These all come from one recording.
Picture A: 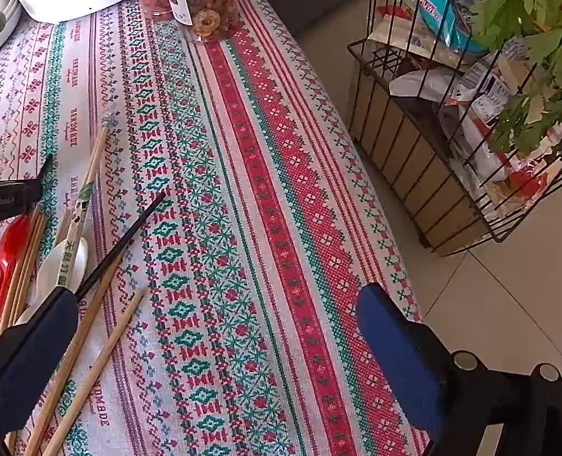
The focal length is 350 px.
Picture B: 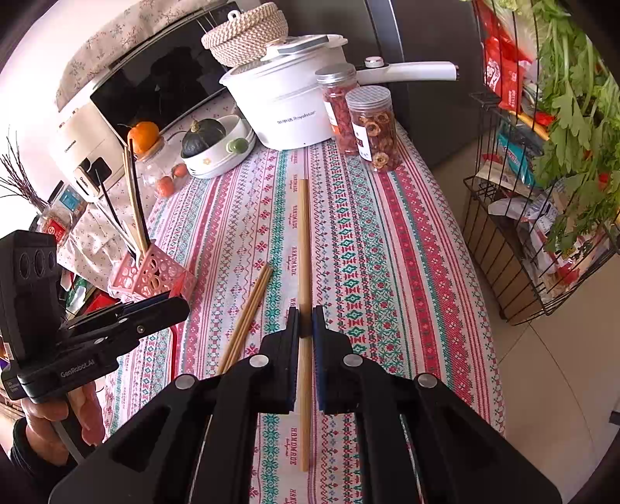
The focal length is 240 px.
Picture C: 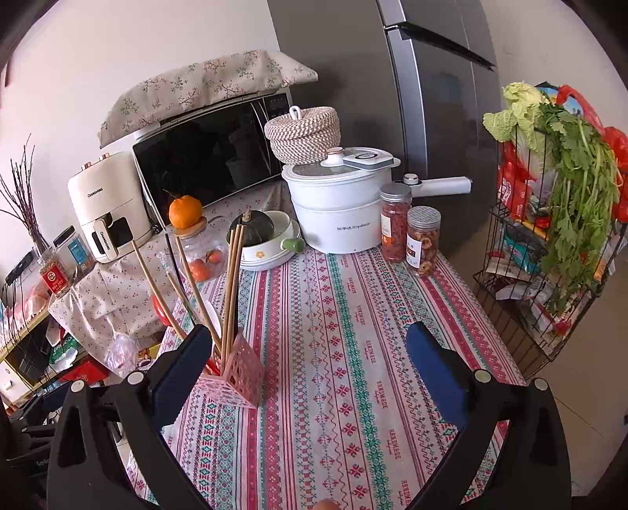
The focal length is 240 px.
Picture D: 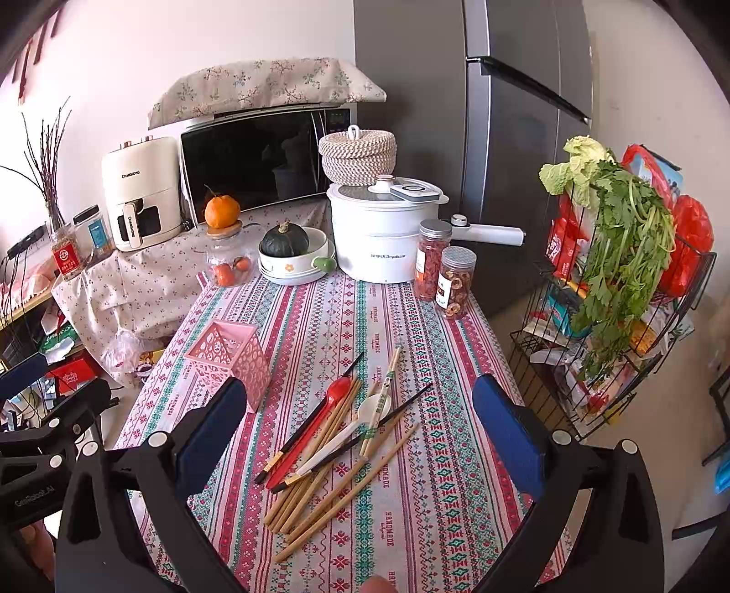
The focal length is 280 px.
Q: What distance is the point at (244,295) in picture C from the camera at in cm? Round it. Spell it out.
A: Forty-seven centimetres.
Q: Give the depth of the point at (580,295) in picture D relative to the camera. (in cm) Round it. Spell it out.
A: Thirty-six centimetres.
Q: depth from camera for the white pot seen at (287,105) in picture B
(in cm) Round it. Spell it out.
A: Thirty-two centimetres.
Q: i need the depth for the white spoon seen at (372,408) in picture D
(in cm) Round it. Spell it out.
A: Thirty-four centimetres.
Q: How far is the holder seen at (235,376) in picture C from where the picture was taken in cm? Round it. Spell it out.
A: Twenty-five centimetres.
